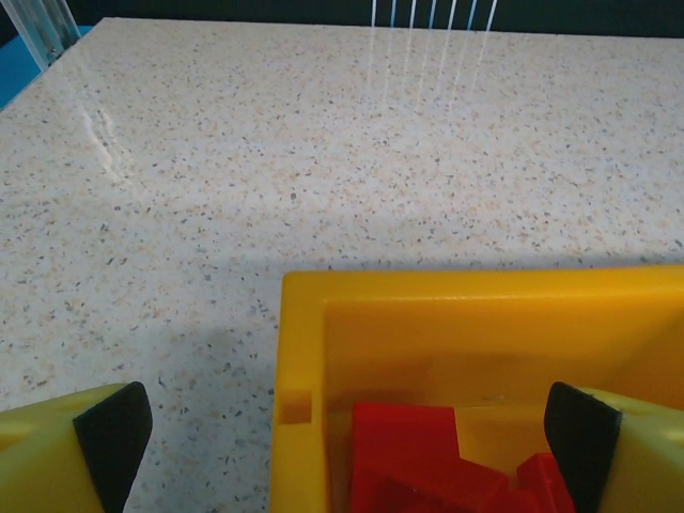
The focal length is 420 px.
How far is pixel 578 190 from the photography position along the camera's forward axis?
0.247m

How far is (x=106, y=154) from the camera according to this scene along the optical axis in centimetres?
26.5

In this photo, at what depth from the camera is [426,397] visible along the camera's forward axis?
0.155 meters

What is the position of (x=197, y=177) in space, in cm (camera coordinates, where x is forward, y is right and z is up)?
(25.1, -8.7, 4.7)

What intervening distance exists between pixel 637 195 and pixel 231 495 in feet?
0.871

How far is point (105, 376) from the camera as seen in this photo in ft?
0.557

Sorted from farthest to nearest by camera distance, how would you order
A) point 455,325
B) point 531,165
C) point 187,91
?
point 187,91 → point 531,165 → point 455,325

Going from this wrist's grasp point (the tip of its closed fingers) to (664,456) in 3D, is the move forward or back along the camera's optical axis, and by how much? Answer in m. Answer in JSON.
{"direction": "back", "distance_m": 0.032}

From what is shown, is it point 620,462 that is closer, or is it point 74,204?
point 620,462

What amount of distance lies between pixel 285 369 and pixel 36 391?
12.7 cm

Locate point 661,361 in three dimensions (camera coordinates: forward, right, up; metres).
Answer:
(0.136, 0.105, -0.035)

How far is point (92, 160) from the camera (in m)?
0.261

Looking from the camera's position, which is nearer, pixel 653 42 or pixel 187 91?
pixel 187 91

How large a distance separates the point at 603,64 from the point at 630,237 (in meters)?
0.212

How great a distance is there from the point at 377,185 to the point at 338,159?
34 millimetres

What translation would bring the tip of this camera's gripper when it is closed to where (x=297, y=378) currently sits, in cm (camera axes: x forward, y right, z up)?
(1.0, -1.2, 0.4)

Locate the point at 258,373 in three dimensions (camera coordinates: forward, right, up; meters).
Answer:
(0.171, -0.035, -0.048)

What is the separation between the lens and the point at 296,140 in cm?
27.6

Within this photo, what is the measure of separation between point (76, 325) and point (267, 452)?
106 millimetres

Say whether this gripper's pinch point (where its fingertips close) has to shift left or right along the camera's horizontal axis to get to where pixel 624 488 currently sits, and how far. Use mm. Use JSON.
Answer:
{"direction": "right", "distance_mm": 46}

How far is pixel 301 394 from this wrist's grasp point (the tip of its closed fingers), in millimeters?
13

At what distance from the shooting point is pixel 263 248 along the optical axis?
0.215m

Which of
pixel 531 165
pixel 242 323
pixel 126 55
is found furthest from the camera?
pixel 126 55

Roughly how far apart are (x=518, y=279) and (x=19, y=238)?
0.243 m

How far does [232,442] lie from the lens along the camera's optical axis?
15.4 centimetres

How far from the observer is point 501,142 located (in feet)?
0.910
